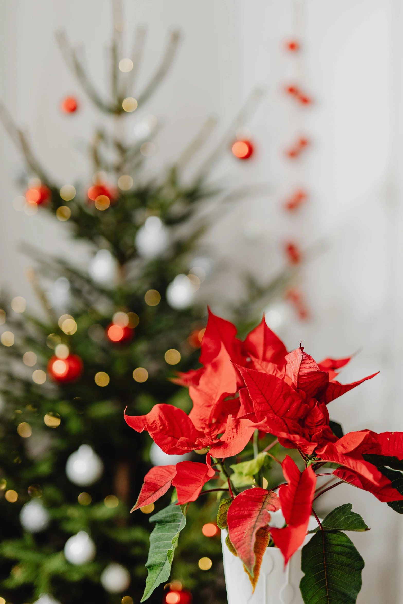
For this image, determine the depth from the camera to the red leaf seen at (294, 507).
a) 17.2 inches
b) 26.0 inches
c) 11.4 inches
a

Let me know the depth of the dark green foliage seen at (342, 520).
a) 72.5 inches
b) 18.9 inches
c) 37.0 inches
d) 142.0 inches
b

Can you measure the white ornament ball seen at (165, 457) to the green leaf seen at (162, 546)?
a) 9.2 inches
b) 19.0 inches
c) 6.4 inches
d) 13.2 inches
b

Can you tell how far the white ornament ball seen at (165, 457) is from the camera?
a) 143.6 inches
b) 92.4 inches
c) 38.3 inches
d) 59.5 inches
c

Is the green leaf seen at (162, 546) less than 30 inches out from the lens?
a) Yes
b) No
a

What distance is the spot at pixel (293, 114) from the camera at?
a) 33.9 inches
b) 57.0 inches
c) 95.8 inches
b

